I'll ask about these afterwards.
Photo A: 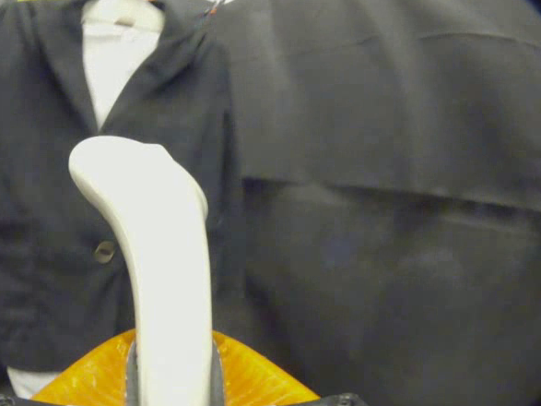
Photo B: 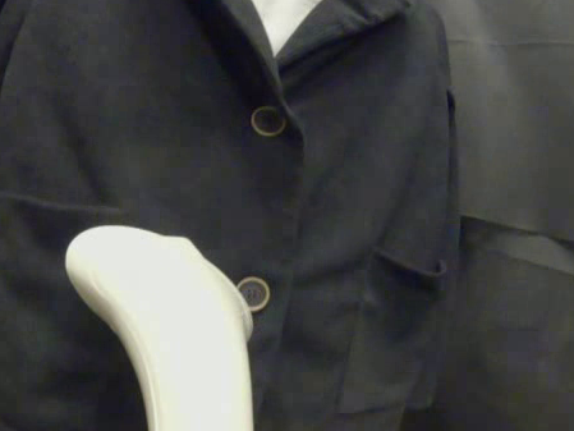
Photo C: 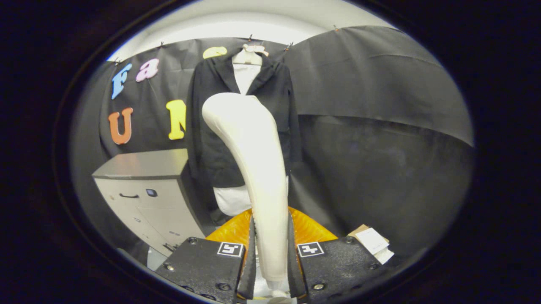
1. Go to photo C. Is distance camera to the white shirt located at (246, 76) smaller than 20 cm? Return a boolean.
False
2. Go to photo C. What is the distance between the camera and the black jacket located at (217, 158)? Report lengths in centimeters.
About 45.3 cm.
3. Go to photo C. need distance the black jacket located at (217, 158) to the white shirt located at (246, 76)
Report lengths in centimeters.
About 37.2 cm.
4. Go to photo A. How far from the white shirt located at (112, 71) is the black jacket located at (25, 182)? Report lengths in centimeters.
About 19.5 cm.
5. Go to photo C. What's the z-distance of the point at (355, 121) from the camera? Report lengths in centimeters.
About 53.5 cm.
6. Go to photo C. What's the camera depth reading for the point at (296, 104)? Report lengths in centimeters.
About 84.7 cm.
